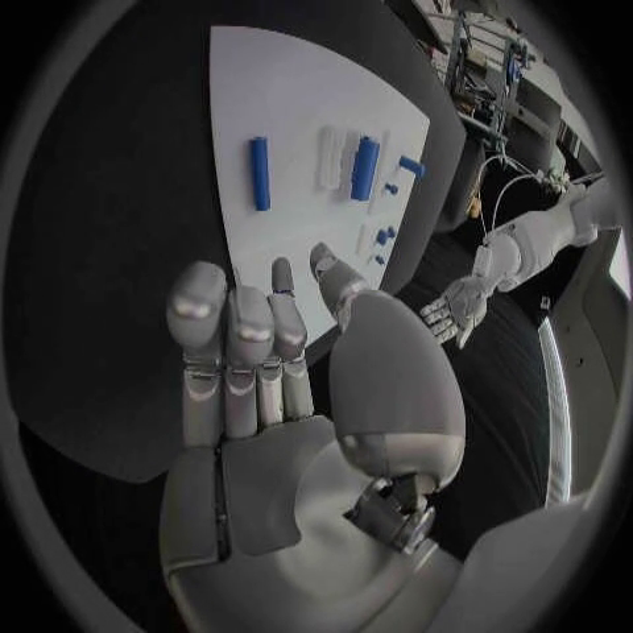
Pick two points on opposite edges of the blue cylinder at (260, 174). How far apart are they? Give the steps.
Actual size ≈ 5.0 cm
Edges: (258, 137), (262, 210)
Apparent size = √((262 − 258)² + (210 − 137)²) = 73 px
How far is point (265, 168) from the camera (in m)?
0.12
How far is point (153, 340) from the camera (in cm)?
14.6
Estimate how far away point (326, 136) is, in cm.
14.9
